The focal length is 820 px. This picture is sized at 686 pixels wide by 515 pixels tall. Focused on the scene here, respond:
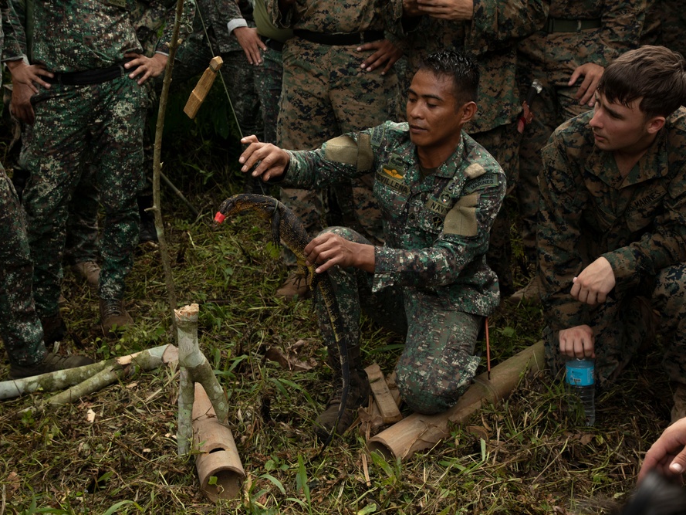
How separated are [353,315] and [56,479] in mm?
1388

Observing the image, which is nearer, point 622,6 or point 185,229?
point 622,6

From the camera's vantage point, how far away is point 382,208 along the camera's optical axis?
12.5 feet

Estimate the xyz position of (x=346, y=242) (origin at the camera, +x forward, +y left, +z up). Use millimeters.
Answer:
(3184, -15, 60)

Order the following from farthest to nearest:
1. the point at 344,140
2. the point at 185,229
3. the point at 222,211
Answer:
1. the point at 185,229
2. the point at 344,140
3. the point at 222,211

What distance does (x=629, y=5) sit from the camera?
4.15m

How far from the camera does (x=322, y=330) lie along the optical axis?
3602 millimetres

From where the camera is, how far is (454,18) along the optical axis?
4.08m

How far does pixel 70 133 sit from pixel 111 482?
6.11ft

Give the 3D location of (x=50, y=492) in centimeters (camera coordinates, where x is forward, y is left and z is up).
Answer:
(317, 113, -91)

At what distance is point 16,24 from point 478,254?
2682mm

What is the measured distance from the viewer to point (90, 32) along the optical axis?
4.10m

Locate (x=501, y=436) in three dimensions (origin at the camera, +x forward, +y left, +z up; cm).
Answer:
(347, -67, -76)

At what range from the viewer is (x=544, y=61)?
437 centimetres

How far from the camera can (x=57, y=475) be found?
3273 millimetres

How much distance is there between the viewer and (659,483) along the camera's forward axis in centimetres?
124

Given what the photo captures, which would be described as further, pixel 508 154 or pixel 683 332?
pixel 508 154

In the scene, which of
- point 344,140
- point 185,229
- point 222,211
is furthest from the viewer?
point 185,229

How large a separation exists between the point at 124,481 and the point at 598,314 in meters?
2.20

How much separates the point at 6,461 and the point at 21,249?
967 millimetres

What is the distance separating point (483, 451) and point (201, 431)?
1.14 m

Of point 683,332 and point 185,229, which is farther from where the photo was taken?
point 185,229

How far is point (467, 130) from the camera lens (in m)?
4.27
